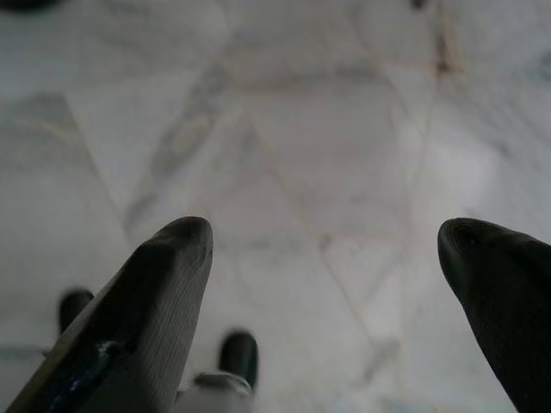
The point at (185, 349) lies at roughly 3.2 inches from the camera.
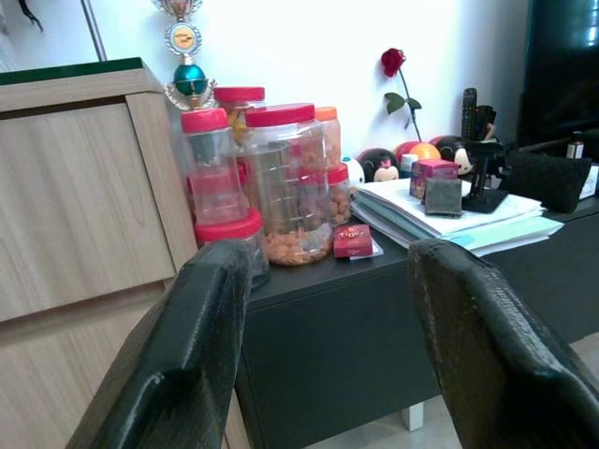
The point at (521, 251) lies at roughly 27.2 inches from the camera.
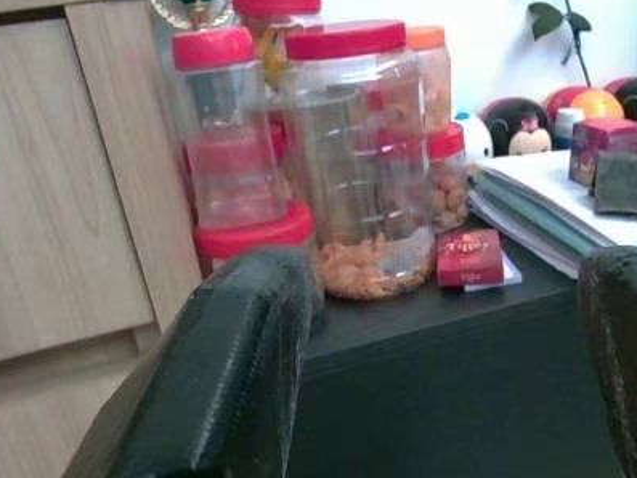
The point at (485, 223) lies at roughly 30.5 inches from the camera.
